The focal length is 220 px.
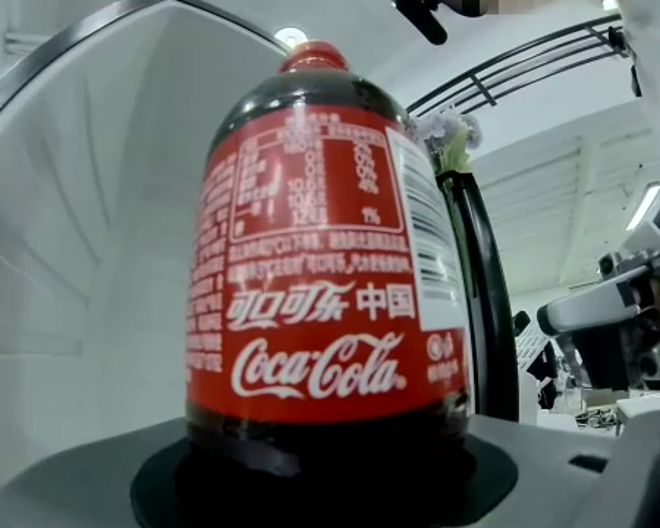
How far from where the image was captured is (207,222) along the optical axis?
103mm

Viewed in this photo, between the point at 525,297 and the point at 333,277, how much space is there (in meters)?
5.709

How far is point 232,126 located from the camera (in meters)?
0.115

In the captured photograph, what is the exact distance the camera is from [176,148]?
0.732 ft

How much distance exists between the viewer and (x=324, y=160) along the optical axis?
9.2 centimetres

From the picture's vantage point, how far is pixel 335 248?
3.14 inches

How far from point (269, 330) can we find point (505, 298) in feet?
0.938

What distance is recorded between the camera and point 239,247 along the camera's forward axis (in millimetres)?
87

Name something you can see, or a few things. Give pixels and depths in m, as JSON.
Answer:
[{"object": "bottle", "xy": [324, 279], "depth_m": 0.075}]

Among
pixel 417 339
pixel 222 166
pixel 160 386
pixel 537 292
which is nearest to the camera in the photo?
pixel 417 339

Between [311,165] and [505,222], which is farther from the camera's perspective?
[505,222]

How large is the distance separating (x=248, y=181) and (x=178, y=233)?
22.1 cm

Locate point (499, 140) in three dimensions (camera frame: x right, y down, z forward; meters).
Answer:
(1.338, -1.048, 1.447)

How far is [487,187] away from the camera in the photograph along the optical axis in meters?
1.957

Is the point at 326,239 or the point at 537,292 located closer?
the point at 326,239

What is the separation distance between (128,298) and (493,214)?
3188 mm

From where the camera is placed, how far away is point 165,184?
0.255 m

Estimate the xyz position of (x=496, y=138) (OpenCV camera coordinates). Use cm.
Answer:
(131.6, -106.0, 145.6)
